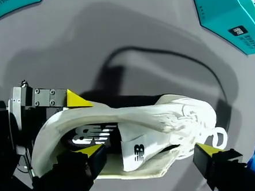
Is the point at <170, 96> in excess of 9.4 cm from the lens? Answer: Yes
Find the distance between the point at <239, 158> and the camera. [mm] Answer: Around 48 mm
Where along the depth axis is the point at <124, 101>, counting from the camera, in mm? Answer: Around 203 mm
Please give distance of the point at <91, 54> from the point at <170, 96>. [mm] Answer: Around 158 mm
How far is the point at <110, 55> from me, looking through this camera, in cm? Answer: Around 19.8 cm
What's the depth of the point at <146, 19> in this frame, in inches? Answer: Around 8.4 in
